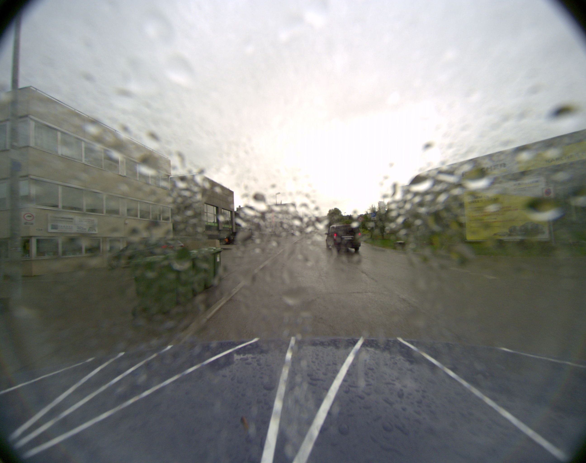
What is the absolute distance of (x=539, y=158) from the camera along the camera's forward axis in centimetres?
1865

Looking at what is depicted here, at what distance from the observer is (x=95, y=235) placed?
1374 cm

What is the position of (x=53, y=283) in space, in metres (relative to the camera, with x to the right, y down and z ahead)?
(-9.45, 1.96, 8.08)

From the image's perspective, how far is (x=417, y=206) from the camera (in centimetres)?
2890

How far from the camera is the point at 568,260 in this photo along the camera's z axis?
9156 millimetres

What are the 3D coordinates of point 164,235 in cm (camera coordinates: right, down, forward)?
(-1238, 17, 1968)

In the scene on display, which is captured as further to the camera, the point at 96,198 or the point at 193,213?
the point at 193,213

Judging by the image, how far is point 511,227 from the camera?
1261 cm

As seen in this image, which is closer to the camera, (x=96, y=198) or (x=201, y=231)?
(x=96, y=198)

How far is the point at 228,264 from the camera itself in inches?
412

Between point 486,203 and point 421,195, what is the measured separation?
14.6m

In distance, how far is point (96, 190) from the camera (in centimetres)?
1398

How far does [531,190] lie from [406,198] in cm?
2459

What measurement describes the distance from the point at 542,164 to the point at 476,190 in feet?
38.7

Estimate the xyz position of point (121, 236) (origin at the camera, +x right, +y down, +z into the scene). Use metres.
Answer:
(-13.01, 0.22, 15.51)

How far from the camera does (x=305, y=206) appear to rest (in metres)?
59.0

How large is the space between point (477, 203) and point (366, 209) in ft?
40.1

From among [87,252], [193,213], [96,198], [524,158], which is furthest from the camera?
[193,213]

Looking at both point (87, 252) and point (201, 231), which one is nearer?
point (87, 252)

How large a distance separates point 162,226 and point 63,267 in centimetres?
794

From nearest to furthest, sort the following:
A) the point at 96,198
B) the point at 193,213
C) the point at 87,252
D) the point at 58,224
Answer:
the point at 58,224, the point at 87,252, the point at 96,198, the point at 193,213

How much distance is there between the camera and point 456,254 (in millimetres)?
11609

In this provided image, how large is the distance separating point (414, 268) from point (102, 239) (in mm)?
19195
